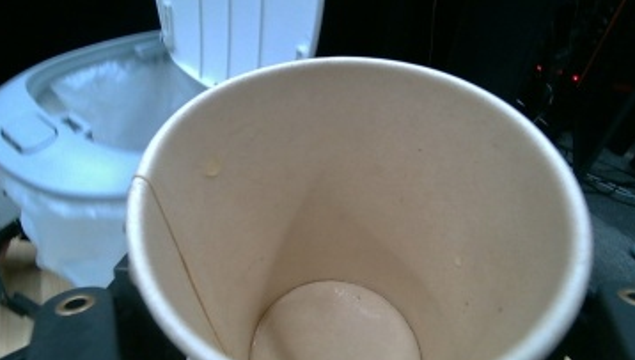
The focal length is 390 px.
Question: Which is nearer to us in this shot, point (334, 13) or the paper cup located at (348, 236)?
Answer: The paper cup located at (348, 236)

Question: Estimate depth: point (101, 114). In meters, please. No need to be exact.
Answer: 0.31 m

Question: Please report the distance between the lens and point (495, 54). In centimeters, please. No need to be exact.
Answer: 155 cm

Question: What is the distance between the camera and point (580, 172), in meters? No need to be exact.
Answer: 1.53 m

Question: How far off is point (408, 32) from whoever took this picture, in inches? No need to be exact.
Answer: 63 in

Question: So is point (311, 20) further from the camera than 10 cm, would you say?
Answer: Yes

